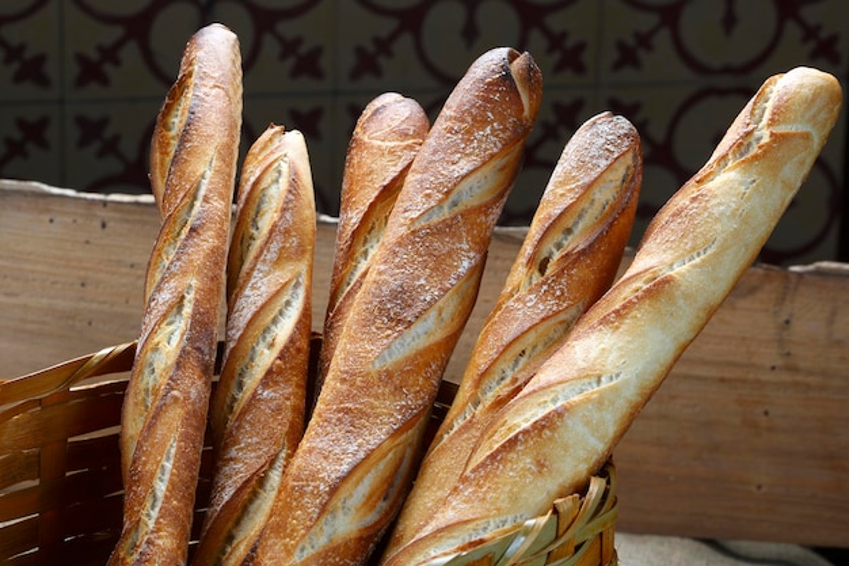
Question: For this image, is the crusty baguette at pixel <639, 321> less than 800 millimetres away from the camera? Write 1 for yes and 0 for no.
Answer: 0

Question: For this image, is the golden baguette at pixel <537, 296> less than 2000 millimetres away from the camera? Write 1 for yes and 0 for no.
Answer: 1

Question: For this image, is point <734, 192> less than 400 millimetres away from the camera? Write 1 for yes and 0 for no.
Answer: 0

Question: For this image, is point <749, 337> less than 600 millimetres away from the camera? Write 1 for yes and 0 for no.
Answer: 0

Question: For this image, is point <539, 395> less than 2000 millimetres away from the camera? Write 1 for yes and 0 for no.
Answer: 1

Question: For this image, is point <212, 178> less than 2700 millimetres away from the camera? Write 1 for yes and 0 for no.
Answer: 1

